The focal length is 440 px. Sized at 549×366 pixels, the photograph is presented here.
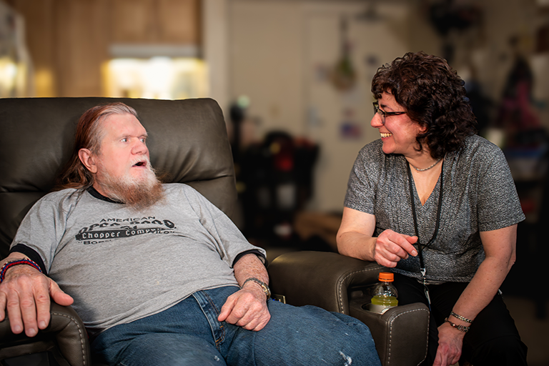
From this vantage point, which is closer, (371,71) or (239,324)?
(239,324)

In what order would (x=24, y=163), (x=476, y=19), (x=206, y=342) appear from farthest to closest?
1. (x=476, y=19)
2. (x=24, y=163)
3. (x=206, y=342)

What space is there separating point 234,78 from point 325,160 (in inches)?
48.1

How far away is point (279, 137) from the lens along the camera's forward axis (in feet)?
14.2

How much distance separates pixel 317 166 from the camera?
4.41 meters

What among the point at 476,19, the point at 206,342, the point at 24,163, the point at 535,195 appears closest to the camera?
the point at 206,342

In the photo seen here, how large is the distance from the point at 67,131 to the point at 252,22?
10.4 feet

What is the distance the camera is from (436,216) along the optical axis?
1346mm

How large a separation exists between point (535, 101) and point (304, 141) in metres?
2.02

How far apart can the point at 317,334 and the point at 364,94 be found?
3.71 meters

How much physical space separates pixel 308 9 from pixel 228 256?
359 cm

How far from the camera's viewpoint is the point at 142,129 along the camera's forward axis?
1.45 m

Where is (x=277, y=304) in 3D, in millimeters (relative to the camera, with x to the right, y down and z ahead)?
(7, 343, 1233)

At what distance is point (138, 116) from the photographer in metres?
1.55

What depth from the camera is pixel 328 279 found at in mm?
1237

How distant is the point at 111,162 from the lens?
1395 mm

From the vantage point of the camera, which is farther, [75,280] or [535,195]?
[535,195]

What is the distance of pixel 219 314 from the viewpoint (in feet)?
3.79

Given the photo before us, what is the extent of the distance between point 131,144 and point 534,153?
114 inches

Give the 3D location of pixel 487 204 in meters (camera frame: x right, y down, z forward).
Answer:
(0.61, 0.06, 1.26)

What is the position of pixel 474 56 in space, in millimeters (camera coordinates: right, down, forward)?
(1705, -1077, 3738)

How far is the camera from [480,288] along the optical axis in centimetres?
125
